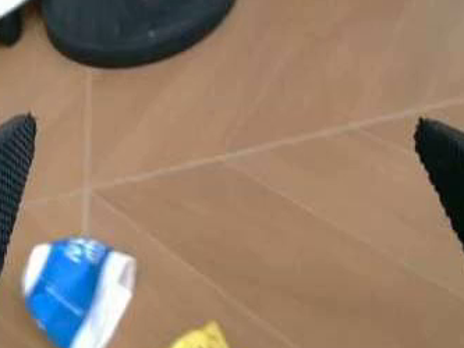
1. Measure the width of the packet from the image. [cm]
11.3 centimeters.
